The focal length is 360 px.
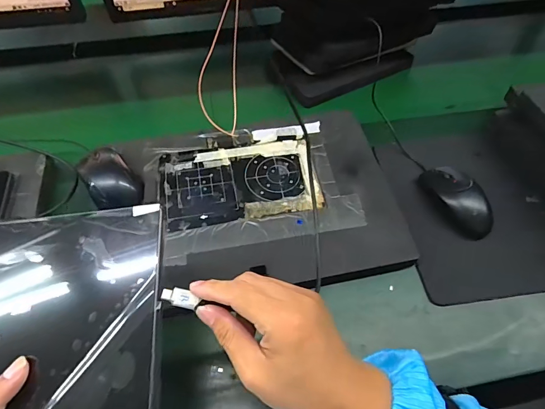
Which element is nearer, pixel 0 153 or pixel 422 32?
pixel 0 153

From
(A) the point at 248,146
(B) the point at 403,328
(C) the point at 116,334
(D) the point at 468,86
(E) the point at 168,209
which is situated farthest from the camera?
(D) the point at 468,86

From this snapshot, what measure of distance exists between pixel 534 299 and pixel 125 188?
20.68 inches

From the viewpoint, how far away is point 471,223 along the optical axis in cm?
46.2

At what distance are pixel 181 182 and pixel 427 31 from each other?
526mm

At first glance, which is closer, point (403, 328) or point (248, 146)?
point (403, 328)

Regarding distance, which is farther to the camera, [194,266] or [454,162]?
[454,162]

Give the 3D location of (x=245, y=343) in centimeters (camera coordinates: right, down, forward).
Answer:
(-1.9, 10.2, 26.7)

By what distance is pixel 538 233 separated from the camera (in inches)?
18.72

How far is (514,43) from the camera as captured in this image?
1.161m

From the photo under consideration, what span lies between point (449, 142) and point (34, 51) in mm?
826

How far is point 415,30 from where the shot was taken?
25.86 inches

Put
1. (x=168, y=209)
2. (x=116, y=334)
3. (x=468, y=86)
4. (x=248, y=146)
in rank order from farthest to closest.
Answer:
(x=468, y=86)
(x=248, y=146)
(x=168, y=209)
(x=116, y=334)

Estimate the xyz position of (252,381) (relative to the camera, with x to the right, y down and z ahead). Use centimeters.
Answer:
(-1.4, 12.5, 25.7)

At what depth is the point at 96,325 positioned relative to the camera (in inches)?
11.15

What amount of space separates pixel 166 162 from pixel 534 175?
50.6cm

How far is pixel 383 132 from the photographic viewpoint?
22.09 inches

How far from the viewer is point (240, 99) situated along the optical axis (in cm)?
64.6

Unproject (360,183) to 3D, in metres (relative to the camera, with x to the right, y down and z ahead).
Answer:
(0.118, -0.028, 0.487)

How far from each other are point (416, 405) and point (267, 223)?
25.7 centimetres

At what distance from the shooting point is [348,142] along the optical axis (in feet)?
1.715

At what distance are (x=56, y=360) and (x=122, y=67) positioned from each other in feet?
2.149

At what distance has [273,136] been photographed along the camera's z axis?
530 millimetres
